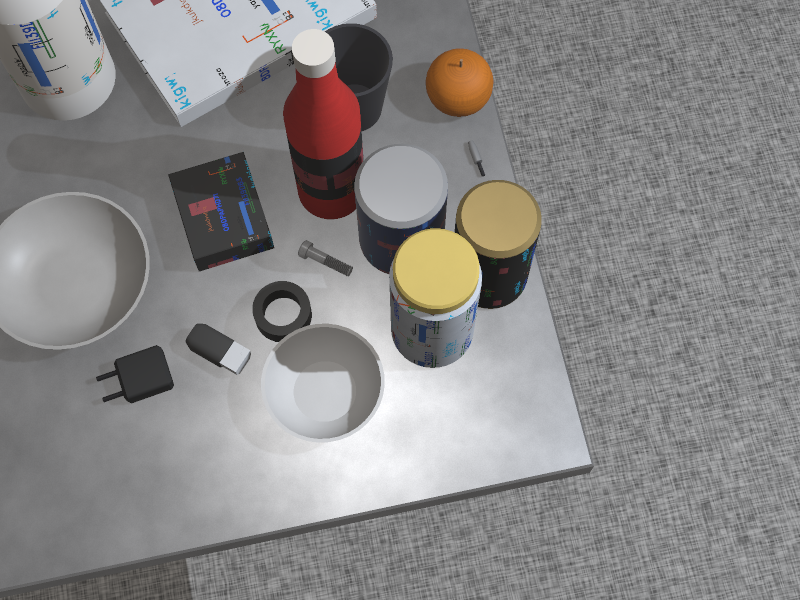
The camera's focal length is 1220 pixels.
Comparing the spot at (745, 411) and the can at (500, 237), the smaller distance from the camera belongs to the can at (500, 237).
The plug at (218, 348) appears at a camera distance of 1007 mm.
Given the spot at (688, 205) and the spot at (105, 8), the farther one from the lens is the spot at (688, 205).
